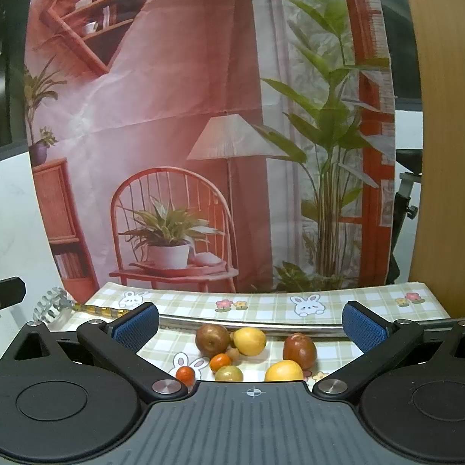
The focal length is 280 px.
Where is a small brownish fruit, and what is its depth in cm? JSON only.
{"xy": [211, 337], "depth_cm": 56.1}
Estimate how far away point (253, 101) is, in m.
0.814
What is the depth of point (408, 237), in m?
1.234
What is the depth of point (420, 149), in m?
0.998
